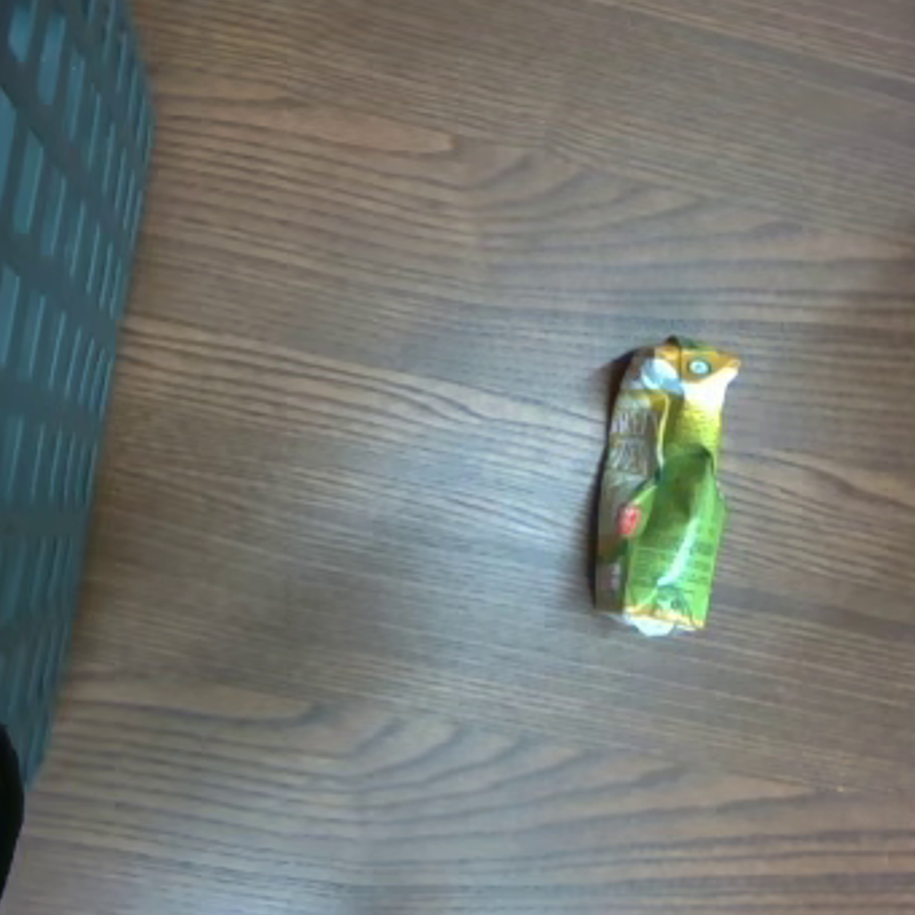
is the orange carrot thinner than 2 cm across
I don't see any orange carrot in this image.
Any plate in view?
No
